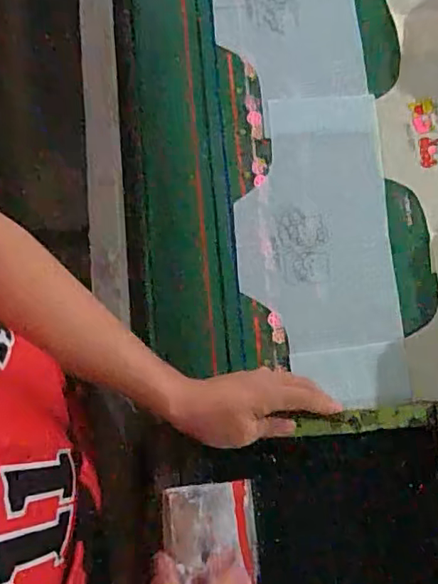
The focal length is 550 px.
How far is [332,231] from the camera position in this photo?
586 mm

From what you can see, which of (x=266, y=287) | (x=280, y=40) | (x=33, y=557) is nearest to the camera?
(x=33, y=557)

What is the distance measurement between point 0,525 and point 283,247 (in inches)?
14.62

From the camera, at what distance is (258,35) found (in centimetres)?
64.7

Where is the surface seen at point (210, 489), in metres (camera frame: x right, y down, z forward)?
(-0.006, 0.179, 0.484)

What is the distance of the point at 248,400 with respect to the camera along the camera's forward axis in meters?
0.476

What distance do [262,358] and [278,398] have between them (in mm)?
85

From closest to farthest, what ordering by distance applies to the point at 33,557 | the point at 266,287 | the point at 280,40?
the point at 33,557 < the point at 266,287 < the point at 280,40

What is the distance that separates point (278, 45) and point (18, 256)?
1.310 feet

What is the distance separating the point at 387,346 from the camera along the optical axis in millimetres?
552

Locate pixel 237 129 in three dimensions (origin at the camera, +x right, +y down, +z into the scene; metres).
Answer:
(0.024, -0.175, 0.616)

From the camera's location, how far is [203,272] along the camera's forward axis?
581 mm

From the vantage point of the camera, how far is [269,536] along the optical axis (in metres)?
0.497

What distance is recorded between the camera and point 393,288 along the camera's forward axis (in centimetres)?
57.2

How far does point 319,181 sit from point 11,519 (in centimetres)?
43.7

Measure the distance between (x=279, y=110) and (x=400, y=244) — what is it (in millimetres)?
200

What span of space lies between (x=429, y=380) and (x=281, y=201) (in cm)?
24.5

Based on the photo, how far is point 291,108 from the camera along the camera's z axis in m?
0.622

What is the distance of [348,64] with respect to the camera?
634mm

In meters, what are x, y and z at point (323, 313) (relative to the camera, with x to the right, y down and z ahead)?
(0.110, 0.024, 0.562)

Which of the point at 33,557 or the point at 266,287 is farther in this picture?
the point at 266,287

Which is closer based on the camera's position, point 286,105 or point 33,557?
point 33,557

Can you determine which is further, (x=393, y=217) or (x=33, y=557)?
(x=393, y=217)
